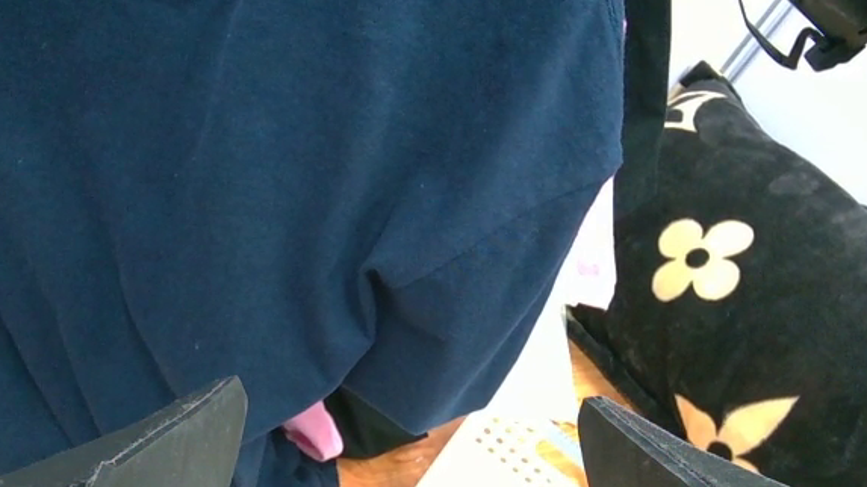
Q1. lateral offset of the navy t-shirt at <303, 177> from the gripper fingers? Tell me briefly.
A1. 41 millimeters left, roughly.

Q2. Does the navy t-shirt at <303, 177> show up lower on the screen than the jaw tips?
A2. No.

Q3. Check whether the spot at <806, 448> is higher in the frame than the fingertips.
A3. No.

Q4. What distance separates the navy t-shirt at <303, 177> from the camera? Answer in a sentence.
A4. The navy t-shirt at <303, 177> sits about 217 millimeters away.

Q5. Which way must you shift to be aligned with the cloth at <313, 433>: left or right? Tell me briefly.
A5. Left, that's it.

